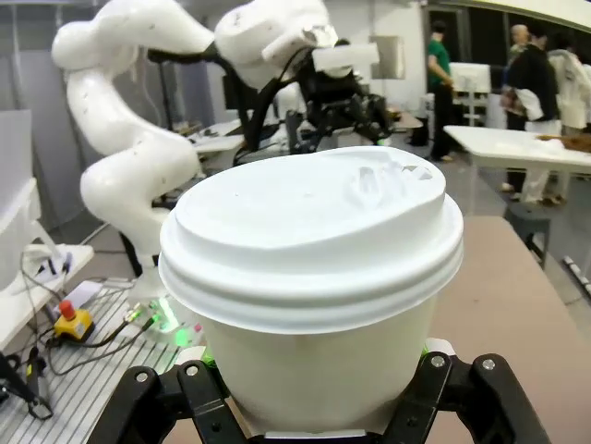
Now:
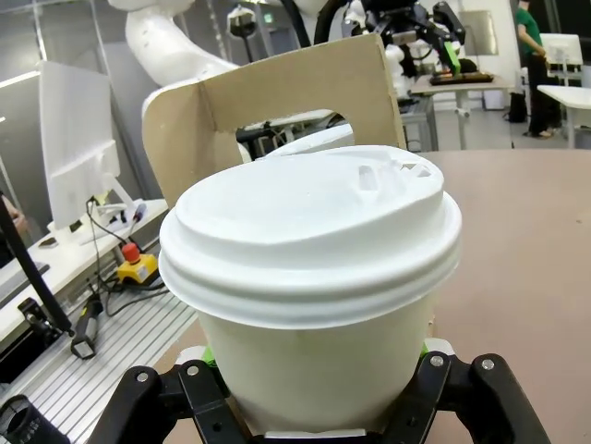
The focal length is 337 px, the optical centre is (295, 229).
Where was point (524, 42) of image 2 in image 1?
[433, 71]
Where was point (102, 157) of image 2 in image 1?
[29, 205]
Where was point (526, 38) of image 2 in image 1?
[436, 68]
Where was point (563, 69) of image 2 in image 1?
[470, 96]
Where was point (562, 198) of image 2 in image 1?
[462, 273]
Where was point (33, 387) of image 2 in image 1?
out of view
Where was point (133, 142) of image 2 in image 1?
[40, 159]
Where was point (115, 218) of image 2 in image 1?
[43, 268]
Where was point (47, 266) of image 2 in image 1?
out of view
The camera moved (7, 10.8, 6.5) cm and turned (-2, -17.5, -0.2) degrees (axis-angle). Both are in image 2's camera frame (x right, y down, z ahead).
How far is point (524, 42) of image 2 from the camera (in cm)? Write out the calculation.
In image 1: (433, 71)
Lens distortion: too large to triangulate
Estimated depth ≈ 265.6 cm
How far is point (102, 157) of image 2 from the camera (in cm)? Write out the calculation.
In image 1: (29, 205)
Lens distortion: too large to triangulate
Estimated depth ≈ 85.0 cm
